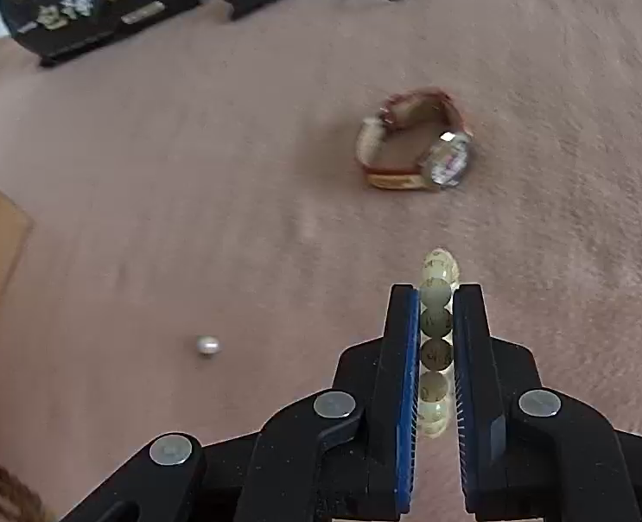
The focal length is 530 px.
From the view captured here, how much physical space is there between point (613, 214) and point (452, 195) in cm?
7.8

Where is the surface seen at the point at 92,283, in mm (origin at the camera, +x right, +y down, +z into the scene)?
(-150, 19, 326)

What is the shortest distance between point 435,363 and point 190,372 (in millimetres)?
178

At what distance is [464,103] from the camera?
27.5cm

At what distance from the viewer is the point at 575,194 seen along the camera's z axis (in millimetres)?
222

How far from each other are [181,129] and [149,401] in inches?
7.57

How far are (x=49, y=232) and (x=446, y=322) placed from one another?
35.3cm

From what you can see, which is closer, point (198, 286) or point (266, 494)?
point (266, 494)

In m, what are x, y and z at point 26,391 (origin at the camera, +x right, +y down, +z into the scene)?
(-0.198, 0.093, 0.309)

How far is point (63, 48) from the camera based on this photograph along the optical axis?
50.0 centimetres

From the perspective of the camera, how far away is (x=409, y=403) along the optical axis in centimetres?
8.5

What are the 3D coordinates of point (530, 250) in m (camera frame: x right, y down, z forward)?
(0.091, -0.003, 0.220)

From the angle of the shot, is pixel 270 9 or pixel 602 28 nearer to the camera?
pixel 602 28

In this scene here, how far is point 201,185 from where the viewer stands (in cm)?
32.6

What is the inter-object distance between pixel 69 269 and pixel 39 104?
0.26 m

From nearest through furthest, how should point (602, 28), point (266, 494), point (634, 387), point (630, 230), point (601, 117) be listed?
point (266, 494) → point (634, 387) → point (630, 230) → point (601, 117) → point (602, 28)

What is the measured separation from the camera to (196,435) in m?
0.25

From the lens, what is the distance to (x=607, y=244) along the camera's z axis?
0.20 m

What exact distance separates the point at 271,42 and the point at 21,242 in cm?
25.6

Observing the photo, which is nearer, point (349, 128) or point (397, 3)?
point (349, 128)

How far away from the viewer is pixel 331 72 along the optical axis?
331 mm

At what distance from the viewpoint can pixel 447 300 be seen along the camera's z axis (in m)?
0.12

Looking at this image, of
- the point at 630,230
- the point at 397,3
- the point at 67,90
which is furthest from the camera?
the point at 67,90
